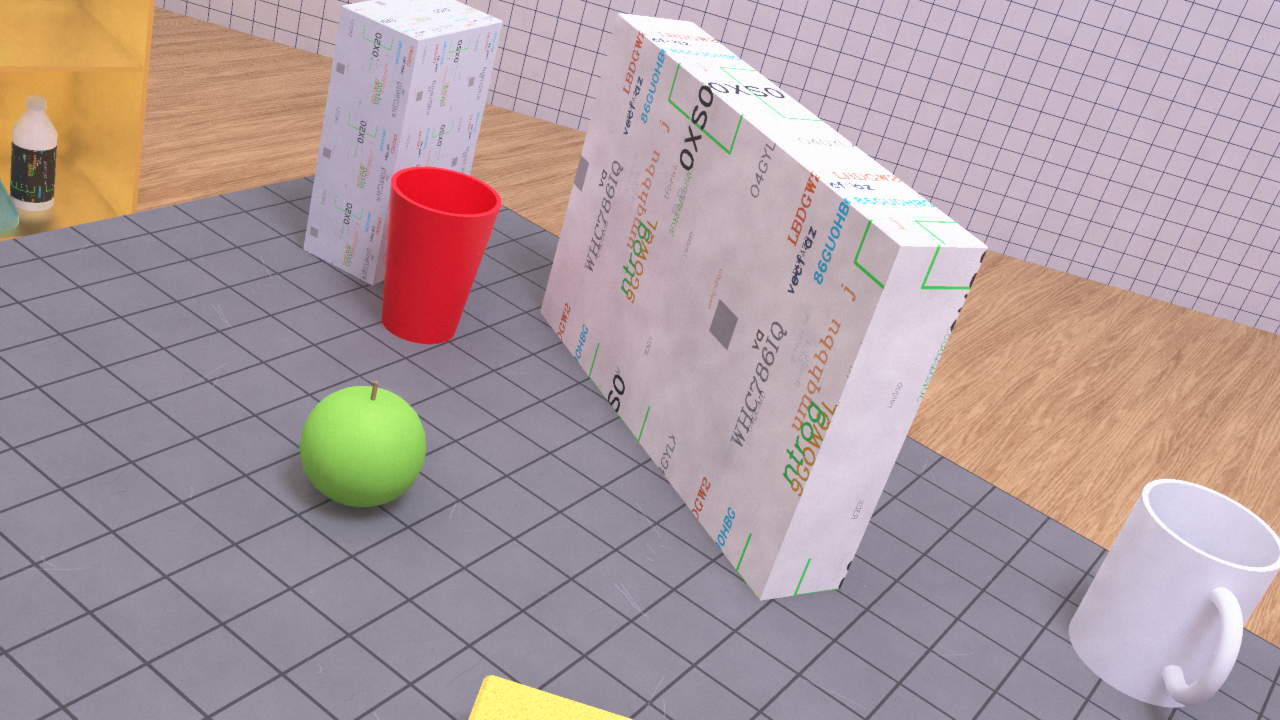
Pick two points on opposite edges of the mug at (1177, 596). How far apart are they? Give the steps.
Actual size ≈ 12.1 cm
Edge pixels: (1125, 692), (1231, 499)
Size in pixels = √((1231 - 1125)² + (692 - 499)²) = 220 px
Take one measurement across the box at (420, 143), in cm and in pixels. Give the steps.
Actual size ≈ 10.7 cm
Edge pixels: (323, 127), (474, 153)
Size in pixels = √((474 - 323)² + (153 - 127)²) = 153 px
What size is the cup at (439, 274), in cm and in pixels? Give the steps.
Actual size ≈ 10.9 cm
Edge pixels: (435, 343), (447, 169)
Size in pixels = √((447 - 435)² + (343 - 169)²) = 174 px
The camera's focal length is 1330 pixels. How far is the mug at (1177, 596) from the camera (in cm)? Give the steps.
Distance = focal length · actual size / size in pixels = 1330 · 12.1 / 220 = 73.2 cm
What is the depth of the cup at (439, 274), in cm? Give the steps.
Distance = focal length · actual size / size in pixels = 1330 · 10.9 / 174 = 83.3 cm
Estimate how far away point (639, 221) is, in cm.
79.0
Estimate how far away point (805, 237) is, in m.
0.66
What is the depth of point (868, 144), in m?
3.13
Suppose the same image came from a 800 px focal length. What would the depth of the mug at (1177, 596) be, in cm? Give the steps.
Distance = focal length · actual size / size in pixels = 800 · 12.1 / 220 = 44.0 cm
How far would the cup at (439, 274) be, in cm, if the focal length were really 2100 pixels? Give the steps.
Distance = focal length · actual size / size in pixels = 2100 · 10.9 / 174 = 131.6 cm
